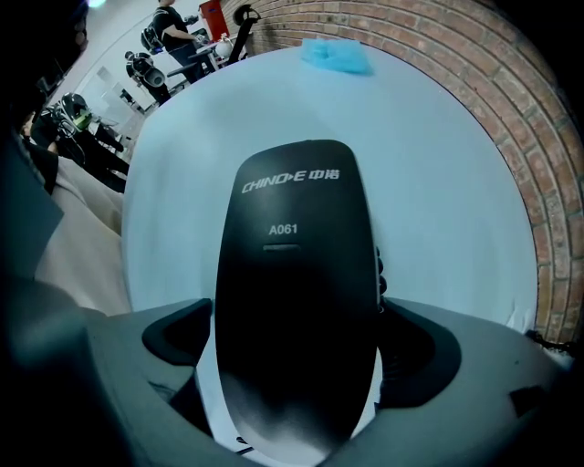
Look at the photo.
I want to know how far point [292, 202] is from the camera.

approx. 91 millimetres

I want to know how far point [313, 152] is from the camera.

approx. 99 millimetres

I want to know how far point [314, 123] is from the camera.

approx. 127 millimetres

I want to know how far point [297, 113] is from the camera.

approx. 132 millimetres

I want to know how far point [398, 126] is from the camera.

approx. 118 millimetres

